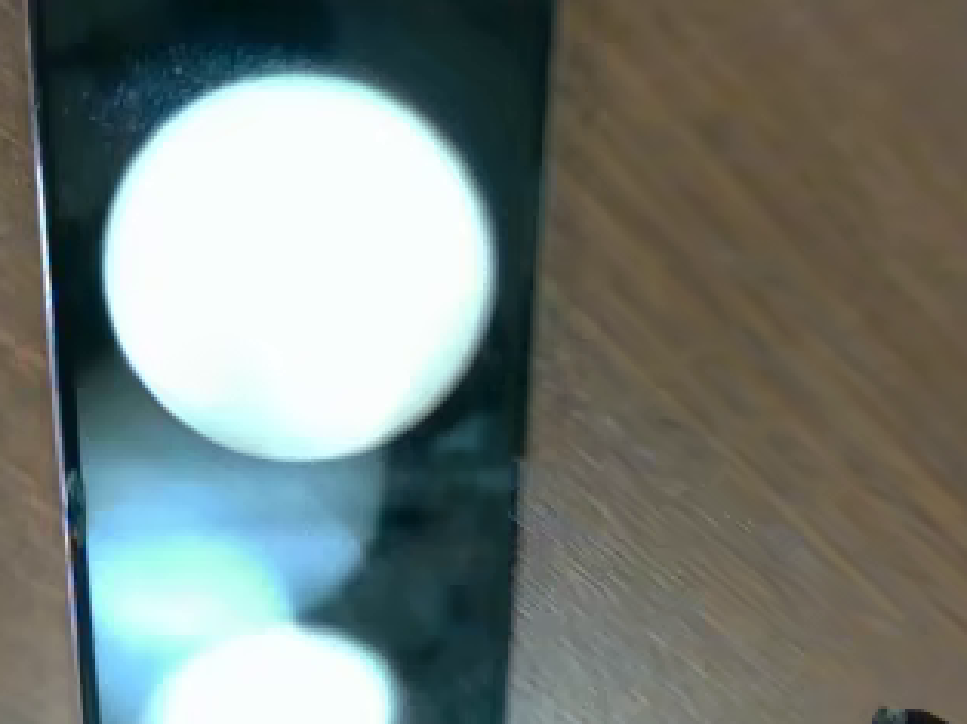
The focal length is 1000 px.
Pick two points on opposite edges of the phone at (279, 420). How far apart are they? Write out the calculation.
Physical size ≈ 7.1 cm
Edge pixels: (60, 420), (521, 420)
Apparent size = 521 - 60 = 461 px
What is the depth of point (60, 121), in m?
0.14
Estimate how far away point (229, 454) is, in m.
0.15
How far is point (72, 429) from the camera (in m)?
0.15
